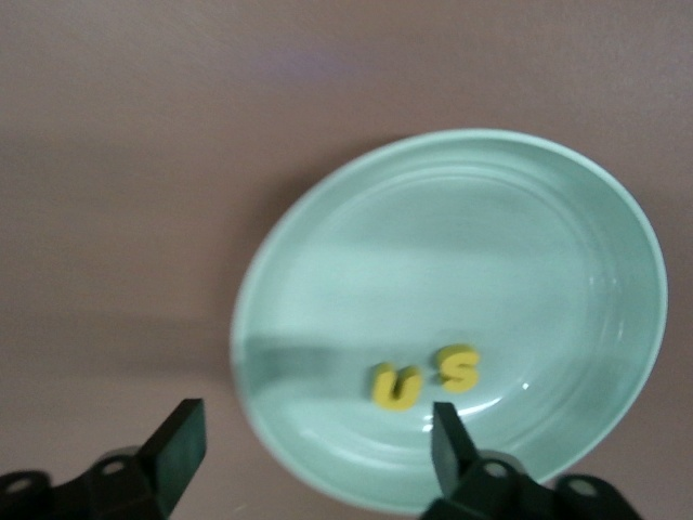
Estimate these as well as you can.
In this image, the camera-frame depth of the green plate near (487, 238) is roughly 19.6 centimeters.
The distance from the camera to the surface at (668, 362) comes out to 23.3 centimeters.
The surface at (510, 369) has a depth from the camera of 22.2 centimeters.
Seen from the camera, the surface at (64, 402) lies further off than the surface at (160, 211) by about 3.2 centimeters.
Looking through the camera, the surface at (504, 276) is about 20.4 centimeters away.
